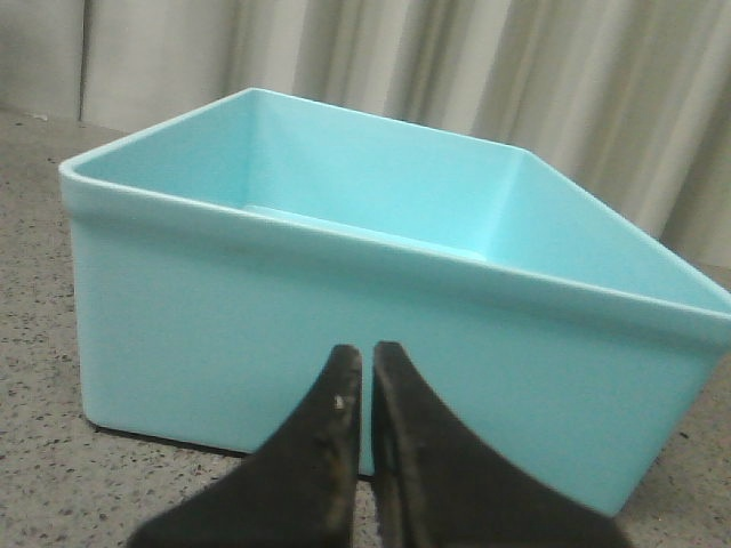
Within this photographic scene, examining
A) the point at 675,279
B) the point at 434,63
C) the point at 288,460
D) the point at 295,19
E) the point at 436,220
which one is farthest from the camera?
the point at 434,63

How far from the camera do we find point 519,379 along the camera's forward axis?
205 mm

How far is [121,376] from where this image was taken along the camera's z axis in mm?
210

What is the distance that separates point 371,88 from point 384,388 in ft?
1.915

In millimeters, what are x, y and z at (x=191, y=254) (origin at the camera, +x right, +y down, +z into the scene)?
(-58, 1, 188)

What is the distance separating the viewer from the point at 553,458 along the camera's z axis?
0.719 feet

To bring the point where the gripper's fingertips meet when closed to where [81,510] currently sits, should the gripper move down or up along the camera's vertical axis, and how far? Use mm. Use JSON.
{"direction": "down", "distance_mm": 54}

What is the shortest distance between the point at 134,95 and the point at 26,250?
0.334 metres

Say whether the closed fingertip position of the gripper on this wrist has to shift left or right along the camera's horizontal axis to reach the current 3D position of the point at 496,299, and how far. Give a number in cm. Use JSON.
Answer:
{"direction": "right", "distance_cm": 4.5}

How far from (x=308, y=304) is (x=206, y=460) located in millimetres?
80

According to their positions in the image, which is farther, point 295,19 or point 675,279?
point 295,19

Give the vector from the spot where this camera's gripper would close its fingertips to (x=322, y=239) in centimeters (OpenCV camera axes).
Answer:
(-1.4, -3.7, 6.8)

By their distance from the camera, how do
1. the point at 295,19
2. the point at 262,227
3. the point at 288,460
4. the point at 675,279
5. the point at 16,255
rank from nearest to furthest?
1. the point at 288,460
2. the point at 262,227
3. the point at 675,279
4. the point at 16,255
5. the point at 295,19

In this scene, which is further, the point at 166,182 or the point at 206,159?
the point at 206,159

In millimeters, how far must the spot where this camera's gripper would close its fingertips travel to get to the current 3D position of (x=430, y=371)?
93

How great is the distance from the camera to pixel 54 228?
38.1cm

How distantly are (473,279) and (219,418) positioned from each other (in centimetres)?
11.1

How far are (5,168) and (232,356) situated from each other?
1.215ft

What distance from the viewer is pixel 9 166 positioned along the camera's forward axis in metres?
0.469

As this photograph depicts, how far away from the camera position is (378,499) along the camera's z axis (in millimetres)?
107

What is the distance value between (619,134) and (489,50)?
191 millimetres

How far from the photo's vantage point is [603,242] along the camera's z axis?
31.0cm

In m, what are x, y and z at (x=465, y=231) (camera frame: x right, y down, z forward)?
(0.088, -0.018, 0.500)

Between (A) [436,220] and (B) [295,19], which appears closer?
(A) [436,220]

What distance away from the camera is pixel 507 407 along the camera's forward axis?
0.210m

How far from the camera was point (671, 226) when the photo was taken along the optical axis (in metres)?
0.687

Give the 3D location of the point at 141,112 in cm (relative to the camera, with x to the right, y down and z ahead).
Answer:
(-25.2, -15.5, 63.4)
